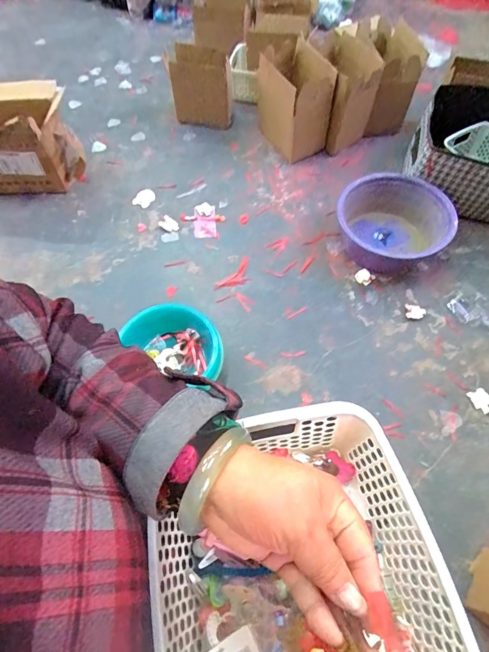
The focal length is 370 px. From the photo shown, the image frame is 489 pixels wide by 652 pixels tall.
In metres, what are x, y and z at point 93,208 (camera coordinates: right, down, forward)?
(-0.458, -0.349, 1.127)

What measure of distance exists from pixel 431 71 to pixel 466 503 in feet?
5.165

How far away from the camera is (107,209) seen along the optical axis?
3.762 ft

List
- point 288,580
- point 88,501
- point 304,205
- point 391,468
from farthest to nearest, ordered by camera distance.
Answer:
point 304,205
point 391,468
point 288,580
point 88,501

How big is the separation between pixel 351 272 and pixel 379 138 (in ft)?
1.766

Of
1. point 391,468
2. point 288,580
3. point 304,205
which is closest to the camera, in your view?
point 288,580

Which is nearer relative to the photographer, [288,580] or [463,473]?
[288,580]

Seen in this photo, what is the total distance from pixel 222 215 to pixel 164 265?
9.40 inches

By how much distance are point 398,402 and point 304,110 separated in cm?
85.7

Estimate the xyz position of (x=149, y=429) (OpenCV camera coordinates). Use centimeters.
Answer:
(-6.1, 6.7, 22.9)

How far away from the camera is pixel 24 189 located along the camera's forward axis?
1.191 metres

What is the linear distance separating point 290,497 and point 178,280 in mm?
852

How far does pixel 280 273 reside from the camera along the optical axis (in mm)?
1026

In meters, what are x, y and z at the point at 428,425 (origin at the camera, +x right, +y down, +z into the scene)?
(0.401, 0.221, 0.810)

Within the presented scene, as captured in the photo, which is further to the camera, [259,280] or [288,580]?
[259,280]

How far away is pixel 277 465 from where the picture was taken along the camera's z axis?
220mm

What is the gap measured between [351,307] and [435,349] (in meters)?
0.219

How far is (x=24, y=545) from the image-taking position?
0.163m

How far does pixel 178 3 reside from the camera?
1527mm

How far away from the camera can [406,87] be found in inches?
45.81

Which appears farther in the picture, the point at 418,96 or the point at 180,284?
the point at 418,96

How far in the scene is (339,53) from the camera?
1.181m

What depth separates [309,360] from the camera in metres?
0.883
